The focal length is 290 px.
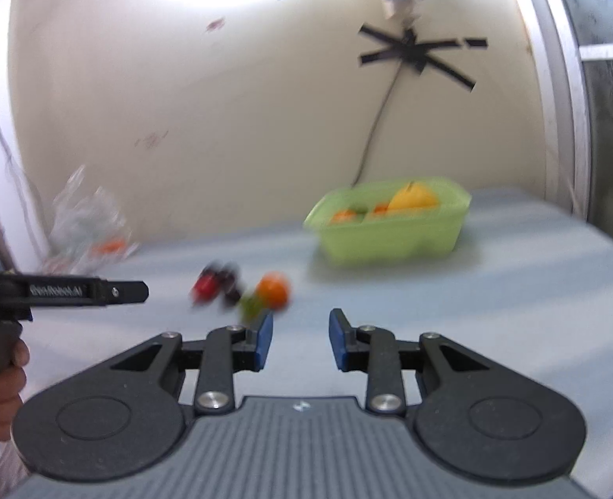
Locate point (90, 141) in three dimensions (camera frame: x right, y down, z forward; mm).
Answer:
(-498, -248, 507)

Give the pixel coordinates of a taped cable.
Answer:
(417, 52)

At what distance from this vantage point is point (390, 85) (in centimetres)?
40.4

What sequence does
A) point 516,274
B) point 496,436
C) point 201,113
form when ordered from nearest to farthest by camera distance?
point 496,436
point 516,274
point 201,113

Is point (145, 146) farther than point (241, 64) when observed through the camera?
Yes

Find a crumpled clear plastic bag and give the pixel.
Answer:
[86, 226]

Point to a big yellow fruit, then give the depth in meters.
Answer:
(415, 196), 0.306 meters

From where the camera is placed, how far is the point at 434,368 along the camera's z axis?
7.0 cm

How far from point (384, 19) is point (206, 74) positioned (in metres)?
0.319

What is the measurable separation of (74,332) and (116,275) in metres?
0.178

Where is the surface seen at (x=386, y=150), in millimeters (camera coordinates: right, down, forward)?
(133, -162, 453)

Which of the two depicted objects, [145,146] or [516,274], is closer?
[516,274]

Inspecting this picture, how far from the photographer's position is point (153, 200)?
0.550 meters

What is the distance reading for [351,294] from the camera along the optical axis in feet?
0.854

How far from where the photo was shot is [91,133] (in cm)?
49.9

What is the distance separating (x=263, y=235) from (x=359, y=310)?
27.7 cm

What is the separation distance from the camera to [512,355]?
0.478 feet

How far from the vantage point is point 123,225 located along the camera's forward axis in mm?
556

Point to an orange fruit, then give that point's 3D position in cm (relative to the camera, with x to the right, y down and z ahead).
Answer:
(273, 290), at (-2.9, 3.6, 25.4)

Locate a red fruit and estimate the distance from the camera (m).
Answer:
(206,285), 0.296 m

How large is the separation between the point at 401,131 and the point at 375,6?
0.738 feet

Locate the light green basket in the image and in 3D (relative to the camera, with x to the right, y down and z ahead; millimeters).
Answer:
[392,238], at (82, -11, 270)

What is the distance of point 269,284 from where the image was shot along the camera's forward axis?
25.6 centimetres
